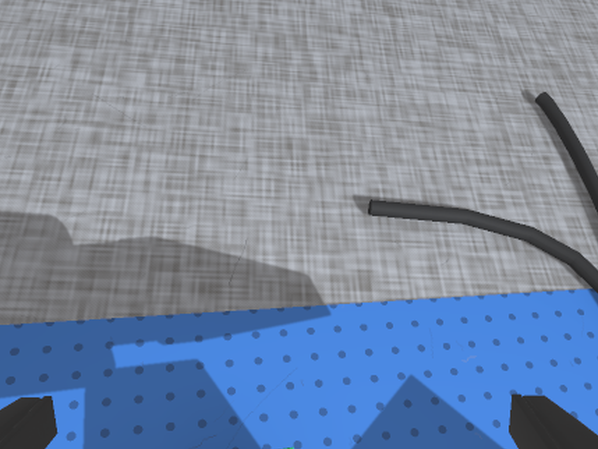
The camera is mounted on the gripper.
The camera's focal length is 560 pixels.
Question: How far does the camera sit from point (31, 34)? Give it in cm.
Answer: 27 centimeters from the camera.

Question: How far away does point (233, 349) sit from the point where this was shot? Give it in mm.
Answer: Looks like 186 millimeters.

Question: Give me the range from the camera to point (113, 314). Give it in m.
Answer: The depth is 0.19 meters.

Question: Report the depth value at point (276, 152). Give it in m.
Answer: 0.24 meters, roughly.

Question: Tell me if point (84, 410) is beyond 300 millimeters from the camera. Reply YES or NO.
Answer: NO

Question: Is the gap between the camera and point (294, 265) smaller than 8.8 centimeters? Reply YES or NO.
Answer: NO

